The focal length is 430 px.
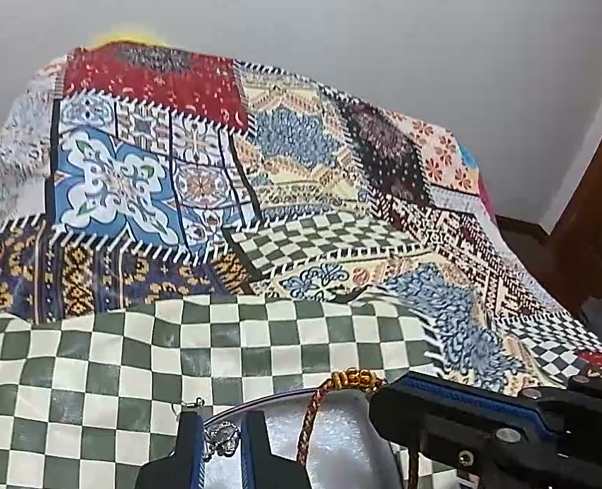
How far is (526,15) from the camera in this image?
136.9 centimetres

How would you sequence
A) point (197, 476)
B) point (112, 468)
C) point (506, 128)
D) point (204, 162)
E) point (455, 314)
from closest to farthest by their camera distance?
1. point (197, 476)
2. point (112, 468)
3. point (455, 314)
4. point (204, 162)
5. point (506, 128)

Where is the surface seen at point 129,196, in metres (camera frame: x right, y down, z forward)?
(-0.149, -0.046, 0.362)

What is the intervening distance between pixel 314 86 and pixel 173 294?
1.494ft

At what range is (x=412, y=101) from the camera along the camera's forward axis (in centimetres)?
151.8

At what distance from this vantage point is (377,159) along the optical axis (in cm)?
61.0

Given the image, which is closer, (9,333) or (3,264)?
(9,333)

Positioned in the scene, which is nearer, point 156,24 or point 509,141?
point 156,24

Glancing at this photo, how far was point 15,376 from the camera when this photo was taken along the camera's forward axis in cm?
14.7

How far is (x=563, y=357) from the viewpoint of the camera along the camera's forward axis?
0.344 m

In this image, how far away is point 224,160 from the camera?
1.612 ft

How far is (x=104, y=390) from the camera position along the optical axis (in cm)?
16.2

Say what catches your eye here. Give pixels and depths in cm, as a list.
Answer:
- silver tray [346, 462]: 16.4 cm
- small silver trinket [219, 440]: 16.6 cm
- green-and-cream checked panel [82, 397]: 15.5 cm

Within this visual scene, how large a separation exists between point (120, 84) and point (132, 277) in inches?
9.98

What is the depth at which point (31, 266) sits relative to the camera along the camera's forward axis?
275 mm

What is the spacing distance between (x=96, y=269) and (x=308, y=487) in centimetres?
28.5

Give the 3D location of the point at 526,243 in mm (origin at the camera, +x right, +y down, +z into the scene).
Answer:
(1207, -49, 2095)

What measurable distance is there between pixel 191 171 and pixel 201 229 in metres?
0.081
